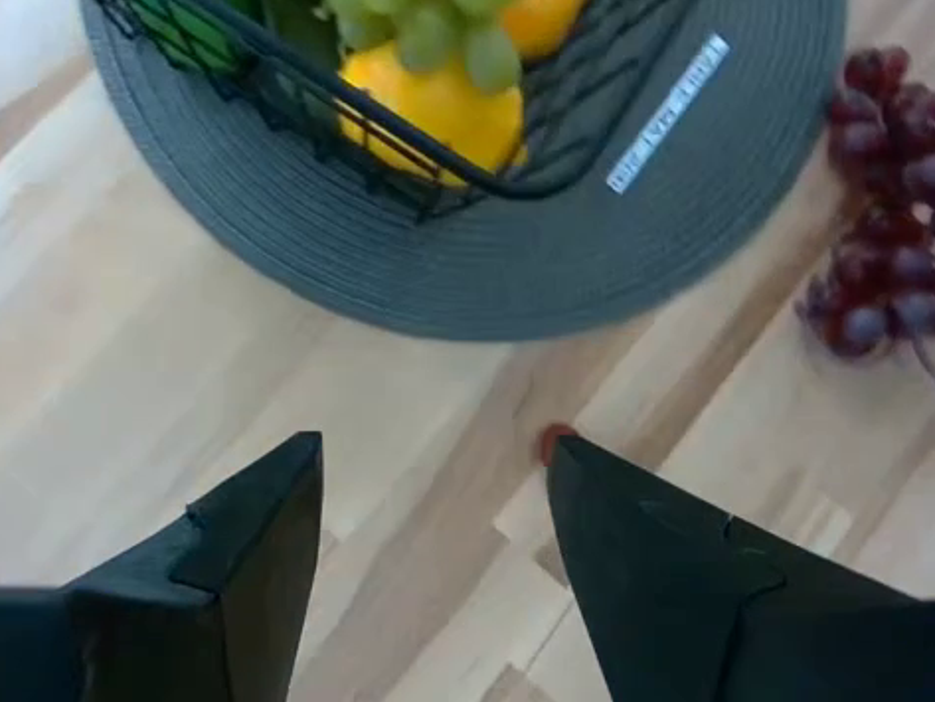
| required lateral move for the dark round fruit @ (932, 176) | right |
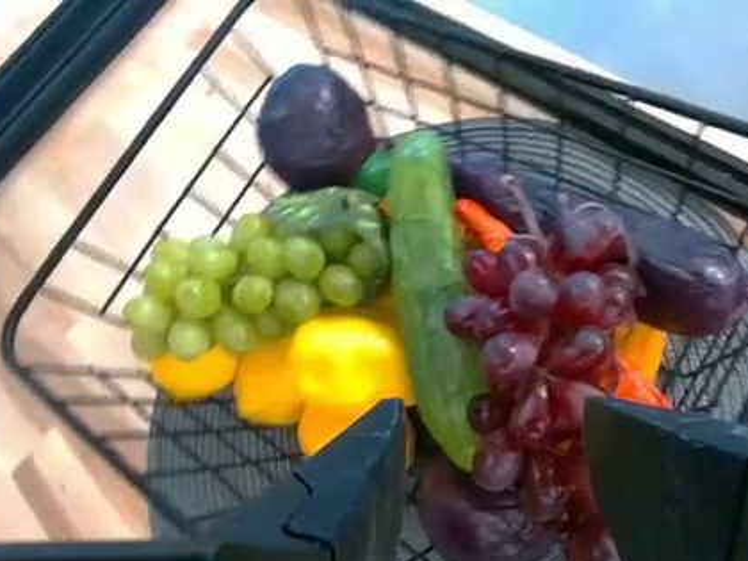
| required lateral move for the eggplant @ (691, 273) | right |
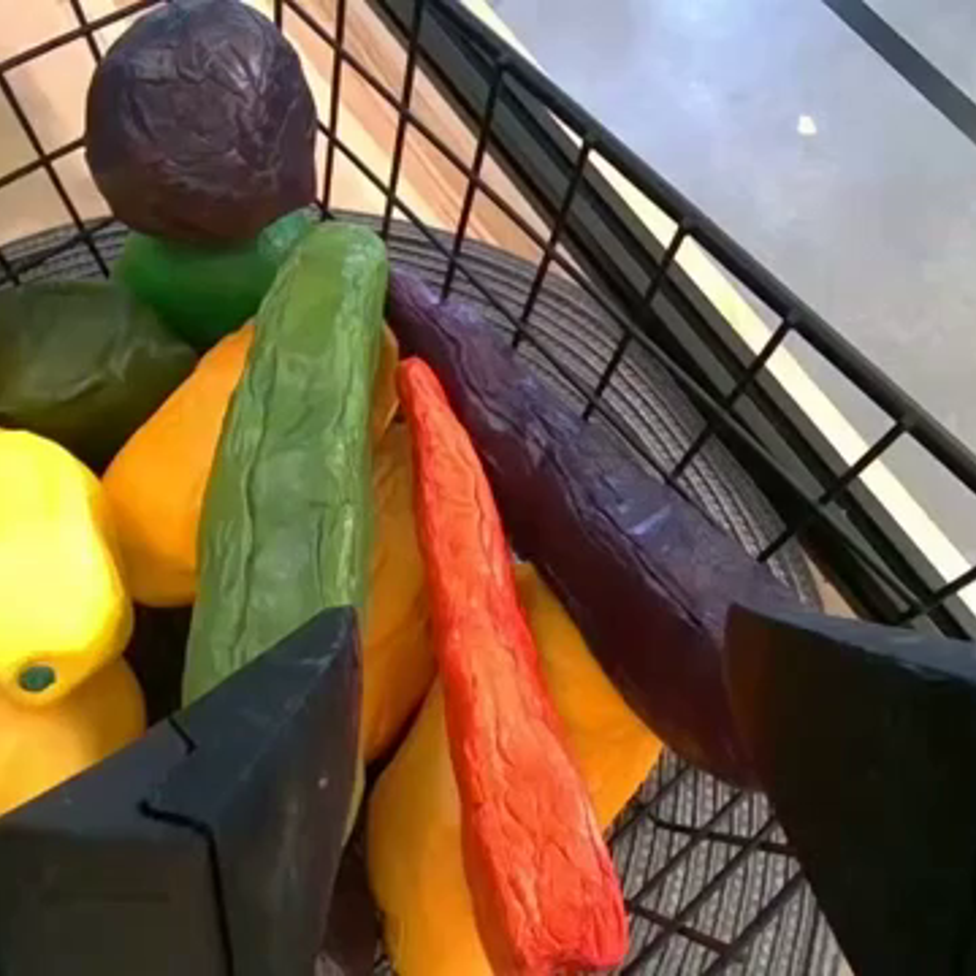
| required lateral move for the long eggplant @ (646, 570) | right |
